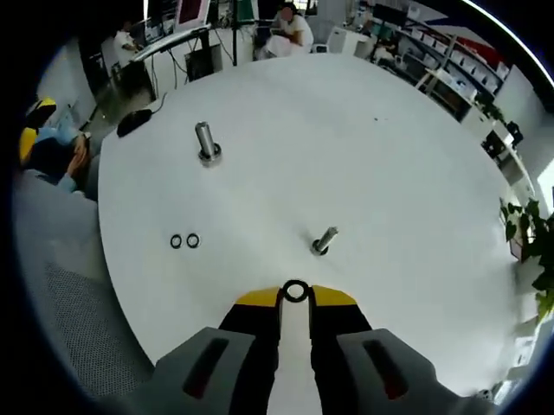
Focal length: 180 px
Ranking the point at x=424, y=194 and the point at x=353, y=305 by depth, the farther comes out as the point at x=424, y=194.
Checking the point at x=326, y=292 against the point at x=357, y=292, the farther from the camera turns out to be the point at x=357, y=292.
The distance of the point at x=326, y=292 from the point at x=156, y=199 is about 25.9 centimetres.
